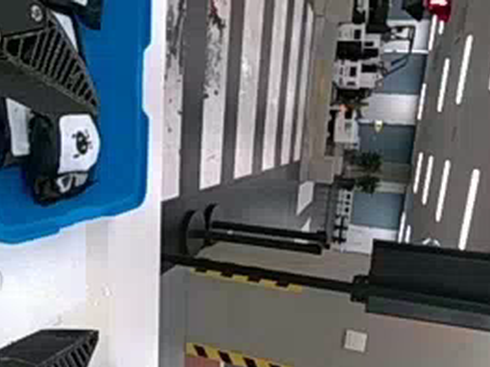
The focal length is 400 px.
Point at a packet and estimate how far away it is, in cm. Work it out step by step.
Pixel: (68, 153)
Edges: (27, 158), (95, 161)
Apparent span = √((95 − 27)² + (161 − 158)²) = 68 px
True span ≈ 6.7 cm
Depth = focal length × true span / apparent span = 400 × 6.7 / 68 = 39.4 cm
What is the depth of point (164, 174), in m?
2.32
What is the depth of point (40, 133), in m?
0.39
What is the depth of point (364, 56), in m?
9.07
